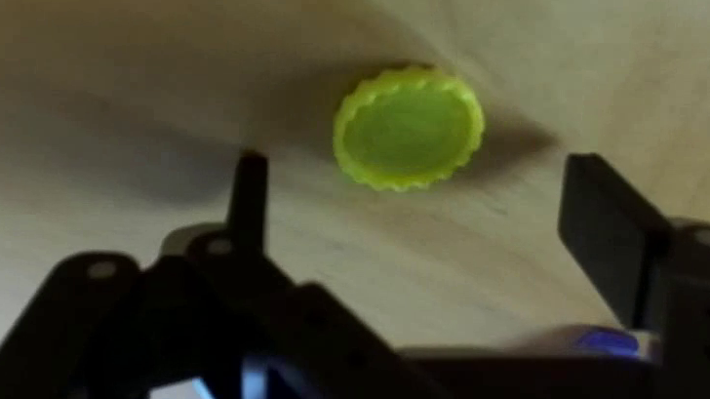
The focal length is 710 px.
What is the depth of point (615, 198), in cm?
13.8
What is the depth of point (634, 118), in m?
0.160
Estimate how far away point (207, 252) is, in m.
0.117
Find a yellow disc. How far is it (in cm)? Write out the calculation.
Position in the image: (409, 123)
Opposite edges: (334, 139), (483, 117)
Span in the image = √((483 − 334)² + (139 − 117)²) = 151 px
Actual span ≈ 3.2 cm
Distance from the camera = focal length × actual span / span in the image = 710 × 3.2 / 151 = 15.0 cm
